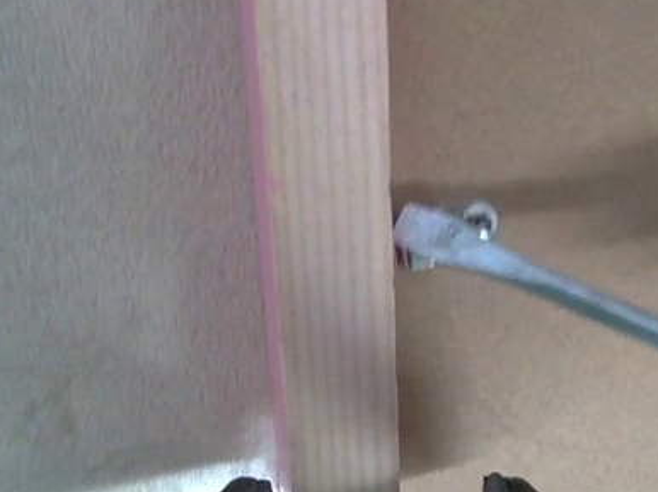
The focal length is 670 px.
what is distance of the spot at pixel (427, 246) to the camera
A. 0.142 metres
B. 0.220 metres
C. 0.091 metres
C. 0.091 metres

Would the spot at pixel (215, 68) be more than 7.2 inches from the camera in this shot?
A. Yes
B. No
B. No

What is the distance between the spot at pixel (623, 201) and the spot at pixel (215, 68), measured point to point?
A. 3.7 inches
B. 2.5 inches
B. 2.5 inches

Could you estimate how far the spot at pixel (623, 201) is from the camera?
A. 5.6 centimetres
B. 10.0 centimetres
B. 10.0 centimetres

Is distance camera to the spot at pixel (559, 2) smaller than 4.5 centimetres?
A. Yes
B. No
B. No

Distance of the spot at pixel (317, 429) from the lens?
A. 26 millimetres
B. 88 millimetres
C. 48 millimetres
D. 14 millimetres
B. 88 millimetres

